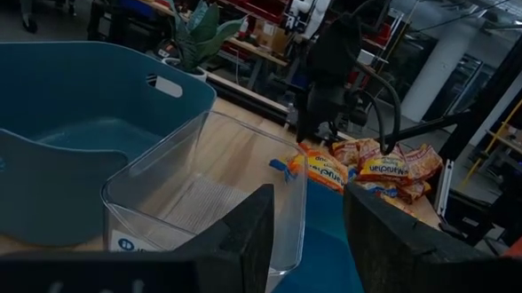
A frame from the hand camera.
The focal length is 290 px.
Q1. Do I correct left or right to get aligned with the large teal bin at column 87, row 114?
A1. Hmm, left.

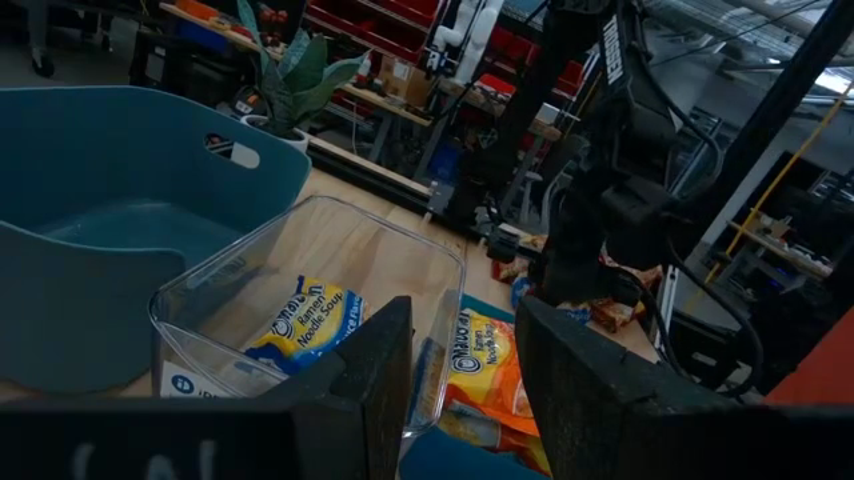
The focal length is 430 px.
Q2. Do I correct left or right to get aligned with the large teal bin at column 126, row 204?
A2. Hmm, left.

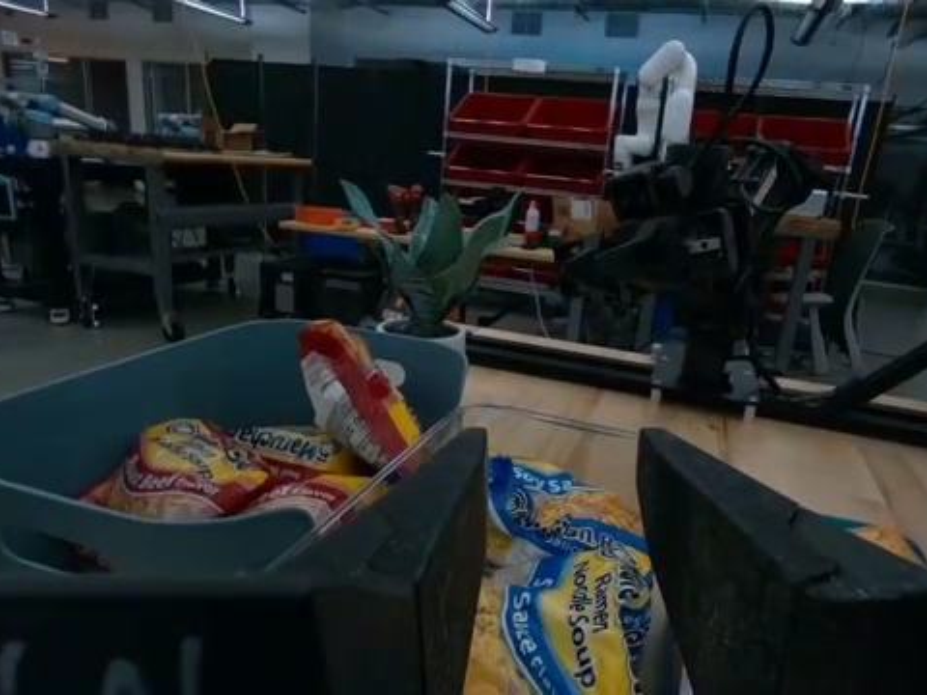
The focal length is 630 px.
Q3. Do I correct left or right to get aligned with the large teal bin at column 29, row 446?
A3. Hmm, left.

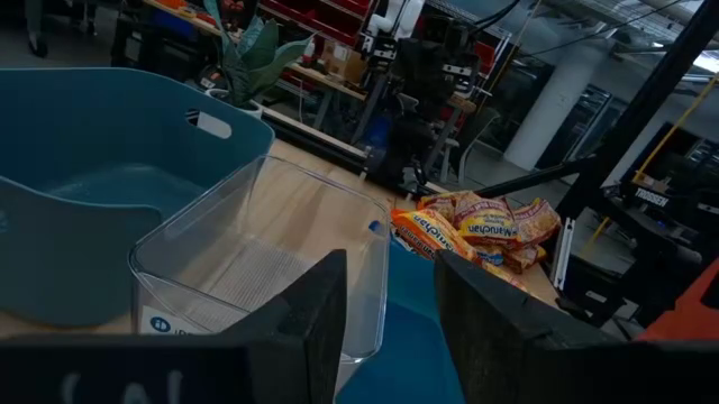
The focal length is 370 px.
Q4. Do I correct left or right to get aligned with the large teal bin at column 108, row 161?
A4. Hmm, left.

